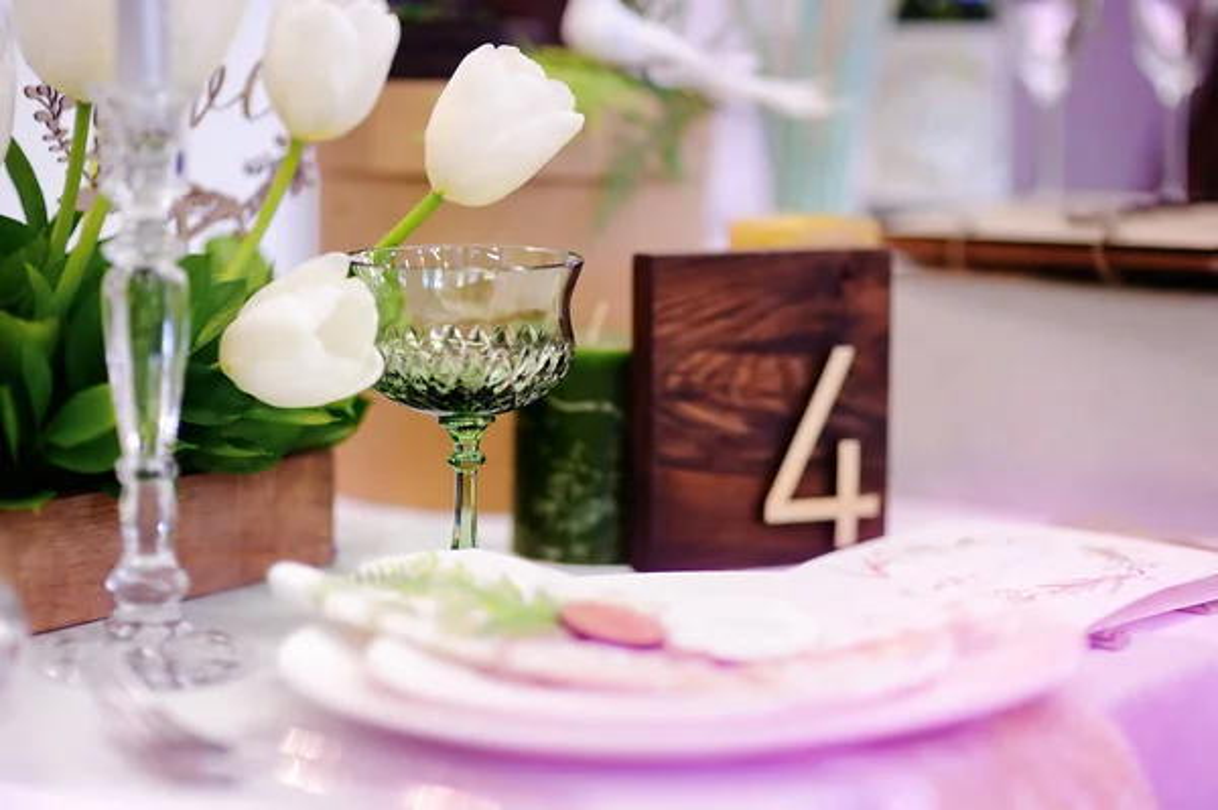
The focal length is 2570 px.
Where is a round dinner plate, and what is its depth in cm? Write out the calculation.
Position in the image: (656, 733)
Edges: (297, 691), (1070, 672)
Size in pixels = sqrt((1070 - 297)^2 + (691 - 672)^2) = 773 px
Physical size ≈ 25.4 cm
Depth = focal length * physical size / size in pixels = 2570 * 25.4 / 773 = 84.4 cm
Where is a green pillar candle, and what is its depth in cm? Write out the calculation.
Position in the image: (575, 463)
Edges: (559, 561), (593, 346)
Size in pixels = sqrt((593 - 559)^2 + (561 - 346)^2) = 218 px
Physical size ≈ 10.1 cm
Depth = focal length * physical size / size in pixels = 2570 * 10.1 / 218 = 119.1 cm
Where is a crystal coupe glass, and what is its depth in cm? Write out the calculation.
Position in the image: (469, 340)
Edges: (463, 547), (474, 246)
Size in pixels = sqrt((474 - 463)^2 + (547 - 246)^2) = 301 px
Physical size ≈ 12.3 cm
Depth = focal length * physical size / size in pixels = 2570 * 12.3 / 301 = 105.0 cm
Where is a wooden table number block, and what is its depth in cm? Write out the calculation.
Position in the image: (756, 409)
Edges: (723, 567), (792, 254)
Size in pixels = sqrt((792 - 723)^2 + (567 - 254)^2) = 321 px
Physical size ≈ 15.0 cm
Depth = focal length * physical size / size in pixels = 2570 * 15.0 / 321 = 120.1 cm
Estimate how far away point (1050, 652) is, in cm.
90.0
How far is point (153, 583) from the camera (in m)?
0.909
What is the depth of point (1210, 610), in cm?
108.1
